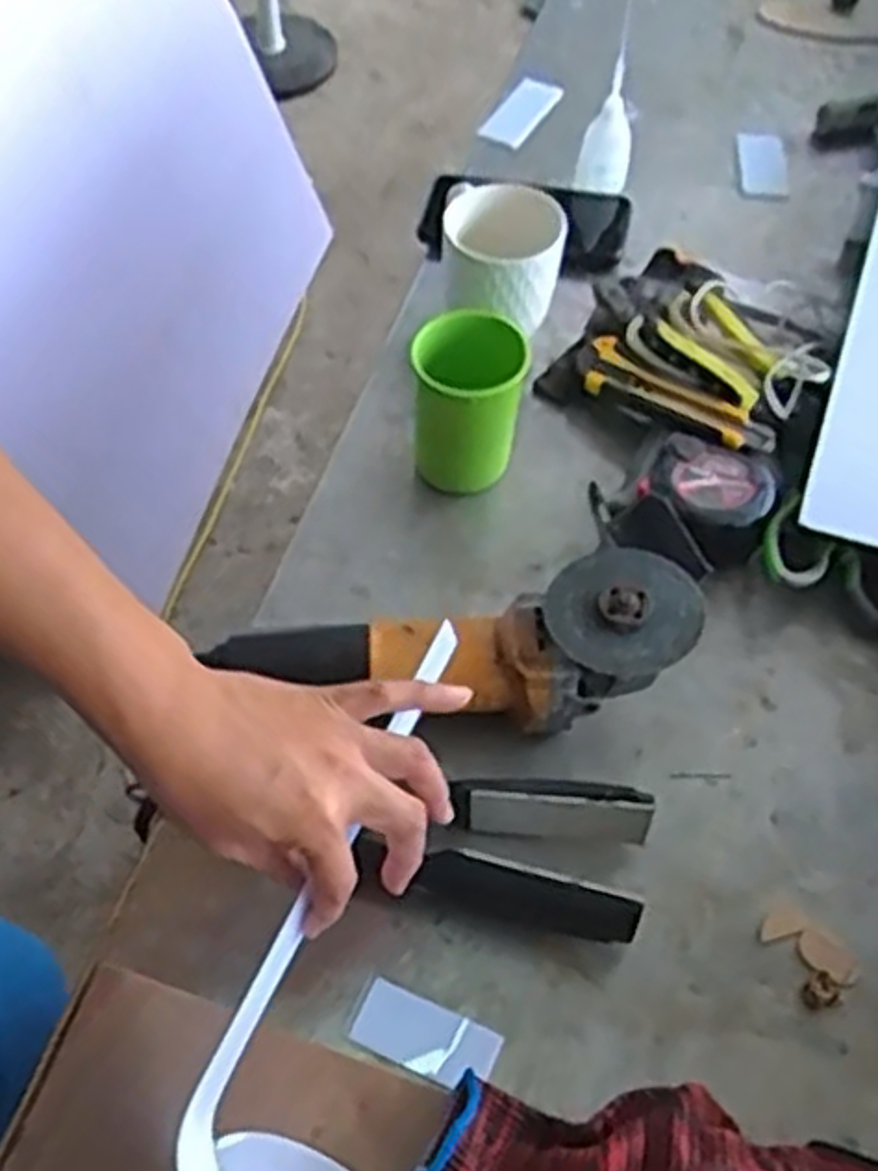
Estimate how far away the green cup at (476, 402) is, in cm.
77.2
